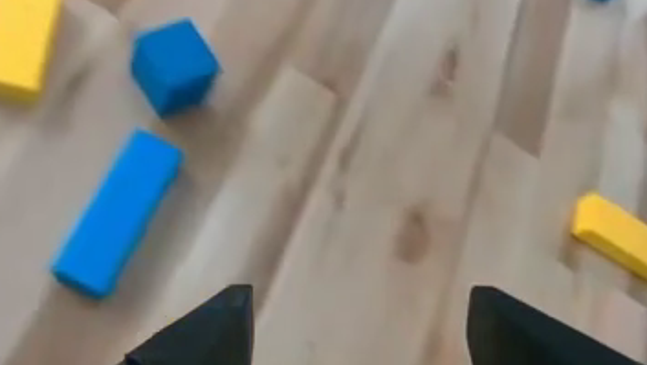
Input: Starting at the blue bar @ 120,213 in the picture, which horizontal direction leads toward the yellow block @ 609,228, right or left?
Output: Right
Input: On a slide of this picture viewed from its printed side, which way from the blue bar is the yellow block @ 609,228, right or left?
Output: Right
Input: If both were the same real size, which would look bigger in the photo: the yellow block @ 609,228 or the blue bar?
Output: The blue bar
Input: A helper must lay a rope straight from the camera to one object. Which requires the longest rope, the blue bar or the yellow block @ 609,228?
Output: The yellow block
